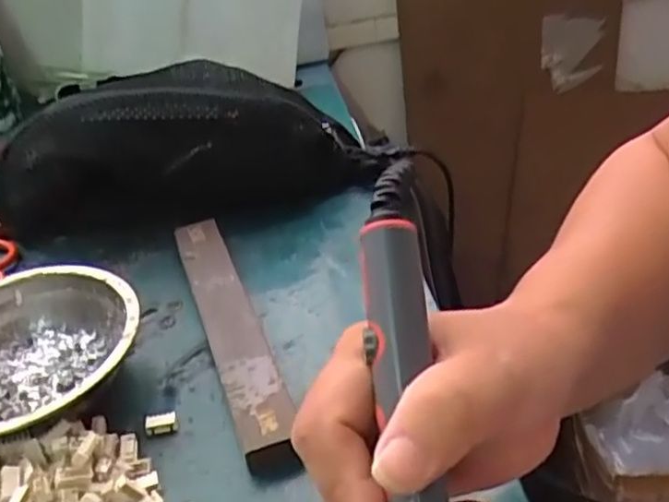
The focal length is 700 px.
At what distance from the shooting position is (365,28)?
69.2 cm

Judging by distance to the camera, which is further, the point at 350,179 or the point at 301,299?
the point at 350,179

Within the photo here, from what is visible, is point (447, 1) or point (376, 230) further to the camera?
point (447, 1)

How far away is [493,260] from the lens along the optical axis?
0.874 meters

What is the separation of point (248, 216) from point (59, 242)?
5.60 inches

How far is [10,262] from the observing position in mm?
500

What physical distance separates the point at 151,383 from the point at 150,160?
16.9 cm

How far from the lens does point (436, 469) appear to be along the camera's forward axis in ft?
0.626

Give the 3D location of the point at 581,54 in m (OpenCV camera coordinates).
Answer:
(0.262, -0.208, 0.755)

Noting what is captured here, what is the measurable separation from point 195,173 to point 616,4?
1.646ft

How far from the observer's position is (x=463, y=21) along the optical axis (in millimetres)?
723

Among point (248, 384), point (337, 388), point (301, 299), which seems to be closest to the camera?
point (337, 388)

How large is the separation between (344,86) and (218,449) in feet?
1.481

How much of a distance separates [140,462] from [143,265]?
175 mm

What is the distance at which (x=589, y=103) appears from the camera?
0.793m

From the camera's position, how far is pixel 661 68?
78.9cm

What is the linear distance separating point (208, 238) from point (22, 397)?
0.157 m

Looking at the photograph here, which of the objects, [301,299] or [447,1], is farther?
[447,1]

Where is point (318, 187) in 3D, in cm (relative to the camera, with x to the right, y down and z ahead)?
(-1.2, -4.7, 52.1)

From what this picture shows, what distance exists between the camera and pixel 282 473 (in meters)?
0.337

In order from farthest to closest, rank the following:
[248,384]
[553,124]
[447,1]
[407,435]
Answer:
1. [553,124]
2. [447,1]
3. [248,384]
4. [407,435]

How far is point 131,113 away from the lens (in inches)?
18.67

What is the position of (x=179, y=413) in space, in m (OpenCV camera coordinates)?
(-0.082, 0.086, 0.372)
